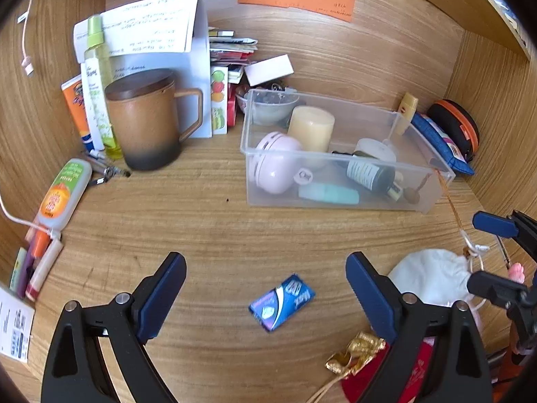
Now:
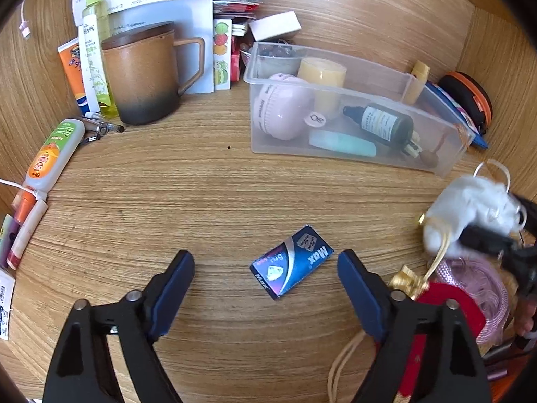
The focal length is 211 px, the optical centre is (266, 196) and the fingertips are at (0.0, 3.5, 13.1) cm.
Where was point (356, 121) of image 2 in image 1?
[343, 167]
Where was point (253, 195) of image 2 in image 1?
[250, 246]
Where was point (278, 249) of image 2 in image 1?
[270, 293]
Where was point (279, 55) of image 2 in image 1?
[272, 101]
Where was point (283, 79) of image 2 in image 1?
[275, 140]
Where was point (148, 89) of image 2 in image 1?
[152, 141]
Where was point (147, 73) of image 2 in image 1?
[151, 126]
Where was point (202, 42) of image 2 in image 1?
[200, 93]
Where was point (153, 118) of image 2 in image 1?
[157, 165]
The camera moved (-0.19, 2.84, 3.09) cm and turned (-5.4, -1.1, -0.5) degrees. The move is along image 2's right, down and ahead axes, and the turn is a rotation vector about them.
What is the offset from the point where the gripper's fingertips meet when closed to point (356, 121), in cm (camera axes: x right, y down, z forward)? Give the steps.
Same point in image 1: (343, 167)
Lens distortion: too large to triangulate
Depth: about 15.9 cm
Right of the camera: about 7.6 cm
Down from the camera: about -6.3 cm
Offset = (right, down, depth) - fingertips = (7.6, -6.3, 15.9) - (0.0, 3.5, 13.1) = (7.6, -9.8, 2.8) cm
Between the fingers? no
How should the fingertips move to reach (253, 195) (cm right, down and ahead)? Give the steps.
Same point in image 1: (250, 246)
Lens distortion: small
Corrected for the turn = (250, 246) rotated by (5.4, 1.1, 0.5) degrees = (254, 225)
Shift in y = 225 - 195 = 30 px
Pixels from centre = 225 - 196 = 29 px
Depth = (focal length * move down - pixels from centre * move ahead) / shift = (211 * 2.84 - 29 * 3.09) / 30 = (599.24 - 89.61) / 30 = 509.63 / 30 = 17.0 cm
Right of the camera = (x - centre x) * depth / focal length = (253 - 266) * 17.0 / 211 = -1.0 cm
Down from the camera = (y - centre y) * depth / focal length = (195 - 196) * 17.0 / 211 = -0.1 cm
Offset = (right, down, depth) - fingertips = (-1.0, -0.1, 17.0) - (0.0, 3.5, 13.1) = (-1.0, -3.6, 3.9) cm
Between the fingers? no
